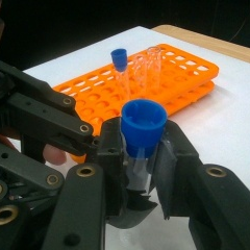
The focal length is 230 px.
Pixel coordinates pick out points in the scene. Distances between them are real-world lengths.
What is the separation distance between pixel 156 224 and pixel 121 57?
167 millimetres

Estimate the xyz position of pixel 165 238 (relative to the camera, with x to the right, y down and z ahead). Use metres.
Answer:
(0.036, 0.104, 0.207)

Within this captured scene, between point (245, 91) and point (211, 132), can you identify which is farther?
point (245, 91)

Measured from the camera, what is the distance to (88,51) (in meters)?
0.51

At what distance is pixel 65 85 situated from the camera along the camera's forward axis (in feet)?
1.06

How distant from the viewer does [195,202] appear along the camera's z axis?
0.07 m

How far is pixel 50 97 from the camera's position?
12.9cm

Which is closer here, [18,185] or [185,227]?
[18,185]

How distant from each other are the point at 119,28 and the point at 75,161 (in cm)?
124.6

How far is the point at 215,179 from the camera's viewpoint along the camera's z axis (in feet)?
0.22

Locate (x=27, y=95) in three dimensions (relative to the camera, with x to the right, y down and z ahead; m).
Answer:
(-0.057, -0.017, 0.130)

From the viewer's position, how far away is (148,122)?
7.7cm

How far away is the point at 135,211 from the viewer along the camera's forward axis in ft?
0.29

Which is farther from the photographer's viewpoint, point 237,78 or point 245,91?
point 237,78

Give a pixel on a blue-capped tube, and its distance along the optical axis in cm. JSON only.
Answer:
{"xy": [121, 58], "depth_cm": 23.1}

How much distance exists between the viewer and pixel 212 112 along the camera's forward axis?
327mm

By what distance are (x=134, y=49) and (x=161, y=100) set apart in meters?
0.25

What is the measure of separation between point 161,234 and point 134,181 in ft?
0.48
